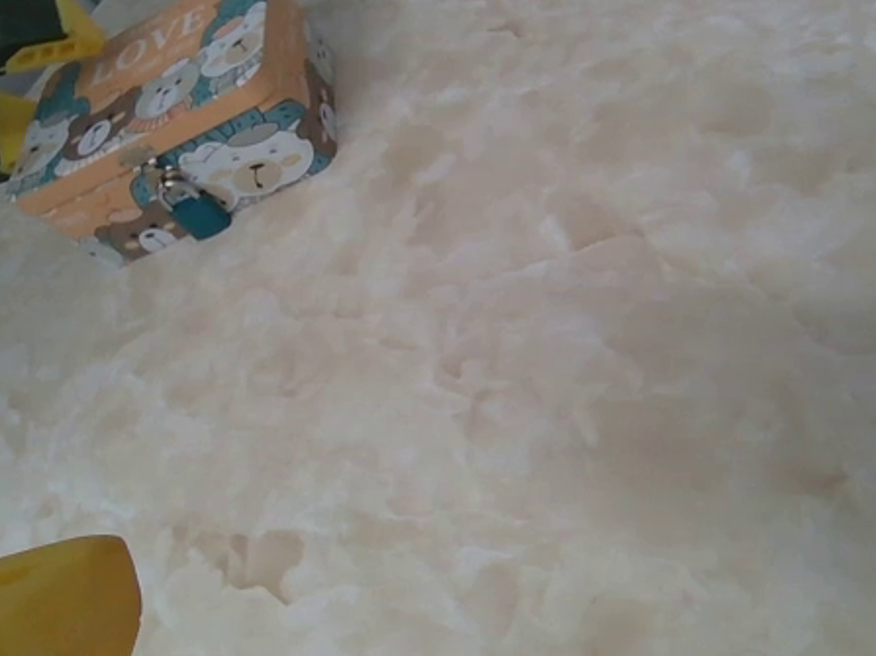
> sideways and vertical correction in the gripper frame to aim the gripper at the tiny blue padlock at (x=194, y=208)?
Left by 18.1 centimeters / down by 8.0 centimeters.
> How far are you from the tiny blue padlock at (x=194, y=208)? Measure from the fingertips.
39.9 centimeters.
